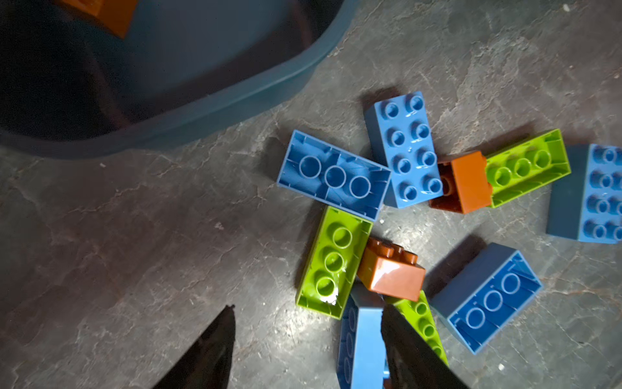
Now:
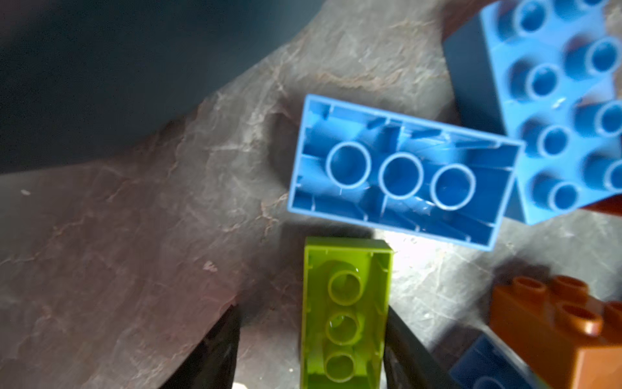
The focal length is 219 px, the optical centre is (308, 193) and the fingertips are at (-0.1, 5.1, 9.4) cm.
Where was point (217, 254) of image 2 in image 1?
[225, 218]
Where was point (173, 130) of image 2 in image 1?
[210, 138]
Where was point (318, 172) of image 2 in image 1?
[294, 170]
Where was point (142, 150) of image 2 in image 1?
[187, 148]
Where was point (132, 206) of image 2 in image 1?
[174, 181]
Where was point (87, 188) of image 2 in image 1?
[146, 167]
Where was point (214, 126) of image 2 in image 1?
[235, 139]
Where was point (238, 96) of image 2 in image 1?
[251, 125]
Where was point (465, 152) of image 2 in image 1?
[371, 173]
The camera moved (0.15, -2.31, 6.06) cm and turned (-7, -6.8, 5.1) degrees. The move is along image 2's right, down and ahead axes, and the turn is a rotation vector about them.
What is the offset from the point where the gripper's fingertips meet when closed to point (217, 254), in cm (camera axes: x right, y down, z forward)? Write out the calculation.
In image 1: (225, 218)
Lens distortion: small
Corrected for the turn = (225, 218) rotated by (7, 6.8, -5.1) degrees = (255, 197)
Parallax in y = 197 - 254 = -57 px
Pixels from centre = 197 - 193 = 4 px
Depth = (focal length · move down - pixels from centre · move ahead) / parallax = (219 · (-2.31) - 4 · 6.06) / (-57) = (-505.89 - 24.24) / (-57) = -530.13 / (-57) = 9.3 cm
Right of the camera ≈ -3.9 cm
Down from the camera ≈ 2.4 cm
From the fingertips = (right, down, depth) - fingertips = (-3.9, 2.4, 9.3) - (-0.1, 5.1, 9.4) = (-3.8, -2.7, -0.1) cm
Between the fingers? no
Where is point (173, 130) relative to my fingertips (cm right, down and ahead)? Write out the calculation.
In image 1: (210, 138)
Lens distortion: small
Corrected for the turn = (210, 138) rotated by (7, 6.8, -5.1) degrees = (231, 120)
Parallax in x = 231 - 173 = 58 px
Pixels from centre = 231 - 308 = -77 px
Depth = (focal length · move right - pixels from centre · move ahead) / parallax = (219 · 0.15 - (-77) · 6.06) / 58 = (32.85 - (-466.62)) / 58 = 499.47 / 58 = 8.6 cm
Right of the camera ≈ -5.3 cm
Down from the camera ≈ -2.3 cm
From the fingertips = (right, down, depth) - fingertips = (-5.3, -2.3, 8.6) - (-0.1, 5.1, 9.4) = (-5.2, -7.4, -0.8) cm
Between the fingers? no
